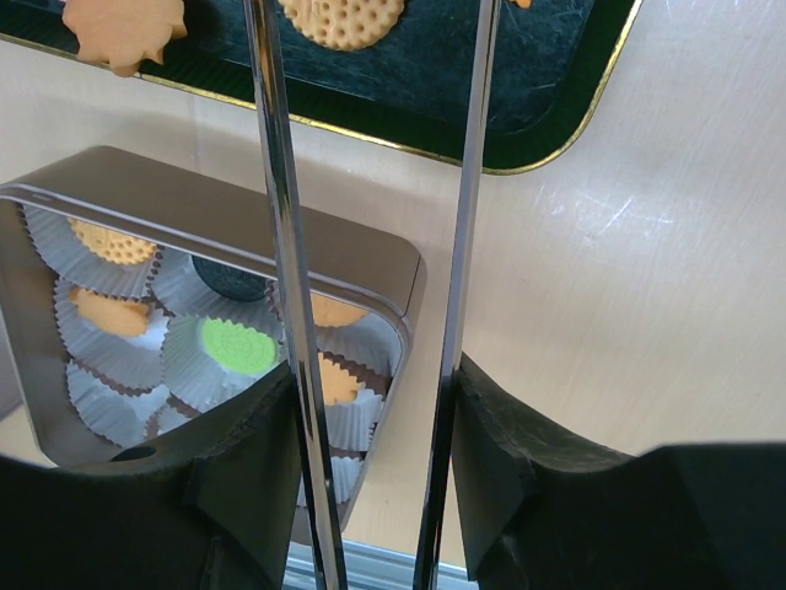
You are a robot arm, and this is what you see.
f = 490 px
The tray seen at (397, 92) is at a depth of 192 mm.
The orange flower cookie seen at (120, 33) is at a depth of 175 mm.
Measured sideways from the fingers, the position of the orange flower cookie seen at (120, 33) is 94 mm to the left.
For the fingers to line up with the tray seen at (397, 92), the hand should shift 7 mm to the right.
